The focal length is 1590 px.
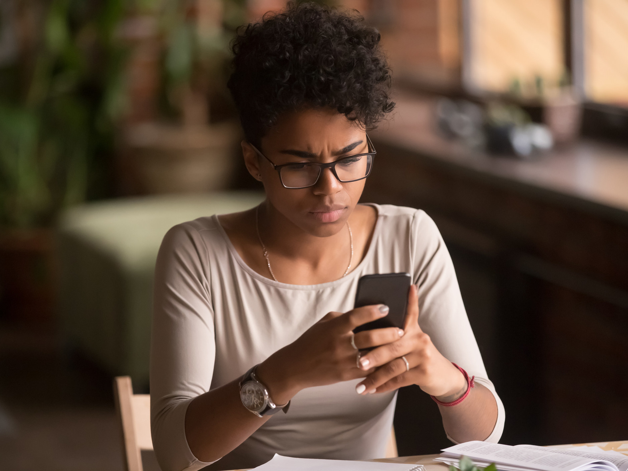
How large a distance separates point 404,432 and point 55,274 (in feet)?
14.0

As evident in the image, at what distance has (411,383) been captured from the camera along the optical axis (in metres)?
2.09

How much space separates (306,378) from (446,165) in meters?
3.37

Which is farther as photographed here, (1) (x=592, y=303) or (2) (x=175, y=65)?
(2) (x=175, y=65)

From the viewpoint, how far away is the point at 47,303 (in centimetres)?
759

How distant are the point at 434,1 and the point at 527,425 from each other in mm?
3064

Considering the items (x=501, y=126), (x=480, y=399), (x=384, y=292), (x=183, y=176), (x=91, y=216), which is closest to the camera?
(x=384, y=292)

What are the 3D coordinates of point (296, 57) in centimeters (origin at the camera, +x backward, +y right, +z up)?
(-227, -2, 25)

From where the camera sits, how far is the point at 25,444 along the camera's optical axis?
5.26 meters

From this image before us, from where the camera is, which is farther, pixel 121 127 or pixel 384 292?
pixel 121 127

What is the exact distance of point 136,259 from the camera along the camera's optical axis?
556 cm

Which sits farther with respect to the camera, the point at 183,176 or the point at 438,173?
the point at 183,176

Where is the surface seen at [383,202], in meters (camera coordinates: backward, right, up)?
(-6.45, 0.28, 0.14)

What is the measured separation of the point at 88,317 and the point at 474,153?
1.65 m

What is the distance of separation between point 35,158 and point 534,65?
269 cm

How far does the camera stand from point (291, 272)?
2.61m

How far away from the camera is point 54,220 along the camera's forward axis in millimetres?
7975

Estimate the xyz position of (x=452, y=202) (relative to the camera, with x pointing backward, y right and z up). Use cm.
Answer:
(-548, 48, 11)

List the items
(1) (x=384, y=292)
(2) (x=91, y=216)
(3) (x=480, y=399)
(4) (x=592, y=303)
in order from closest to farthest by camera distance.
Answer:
(1) (x=384, y=292)
(3) (x=480, y=399)
(4) (x=592, y=303)
(2) (x=91, y=216)

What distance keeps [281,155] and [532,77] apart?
156 inches

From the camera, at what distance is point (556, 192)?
14.1 feet

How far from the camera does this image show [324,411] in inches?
100

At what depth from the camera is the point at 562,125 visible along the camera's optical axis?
546 cm
